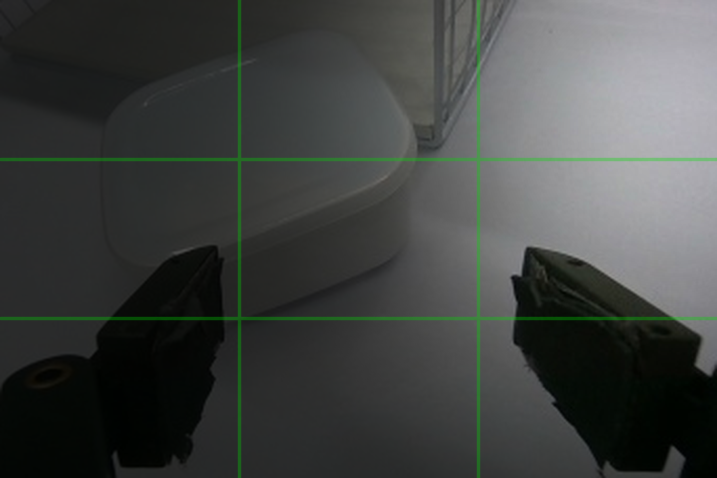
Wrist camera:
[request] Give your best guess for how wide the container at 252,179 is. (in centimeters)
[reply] 12.3cm
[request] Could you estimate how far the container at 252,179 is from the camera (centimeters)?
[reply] 17.5cm
